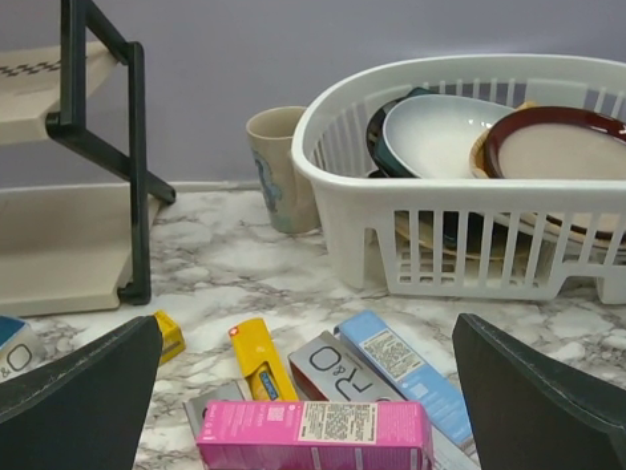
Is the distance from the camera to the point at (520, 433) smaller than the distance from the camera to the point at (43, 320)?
yes

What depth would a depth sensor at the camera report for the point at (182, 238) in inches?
approx. 27.6 inches

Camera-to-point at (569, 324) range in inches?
approx. 19.9 inches

